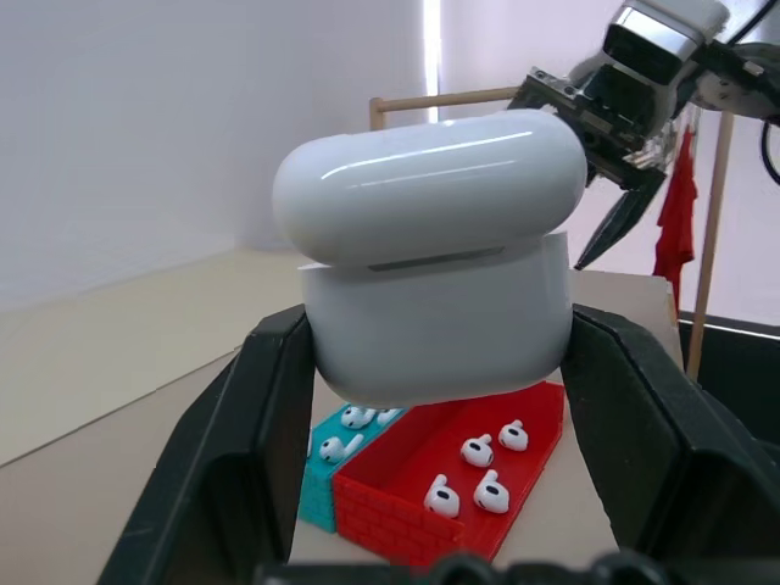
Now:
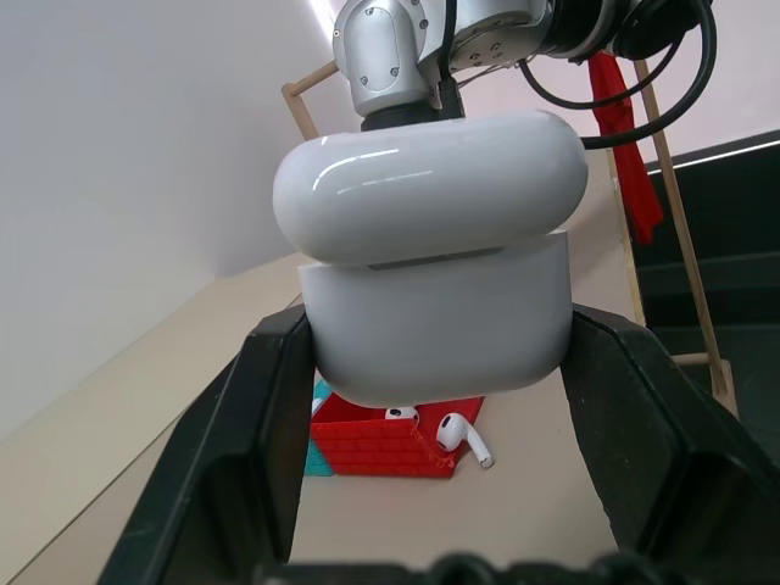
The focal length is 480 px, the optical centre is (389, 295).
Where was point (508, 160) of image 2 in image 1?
moved
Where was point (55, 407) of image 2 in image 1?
[38, 312]
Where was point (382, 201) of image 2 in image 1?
moved
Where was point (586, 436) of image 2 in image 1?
on the gripper
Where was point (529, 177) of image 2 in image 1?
moved
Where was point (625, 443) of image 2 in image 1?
on the gripper
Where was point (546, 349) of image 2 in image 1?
on the gripper
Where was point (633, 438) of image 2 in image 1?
on the gripper
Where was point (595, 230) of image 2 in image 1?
hidden
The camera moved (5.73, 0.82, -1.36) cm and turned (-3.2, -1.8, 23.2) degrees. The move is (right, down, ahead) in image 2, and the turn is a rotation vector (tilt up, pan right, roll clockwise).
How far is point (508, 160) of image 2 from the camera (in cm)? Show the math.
In image 1: it moved, so can't triangulate
Depth ≈ 7.0 cm
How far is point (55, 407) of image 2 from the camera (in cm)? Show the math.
In image 1: (38, 312)
Lens distortion: small
Without the rotation = (38, 312) rotated by (3.2, 1.8, -23.2) degrees = (92, 416)
Shift in x = 92 − 55 = 37 px
Pixels from centre = 92 − 389 = -297 px
Depth = (focal length × move right − pixels from centre × move ahead) / shift = (480 × 5.73 − (-297) × (-1.36)) / 37 = (2750.4 − 403.92) / 37 = 2346.48 / 37 = 63.4 cm
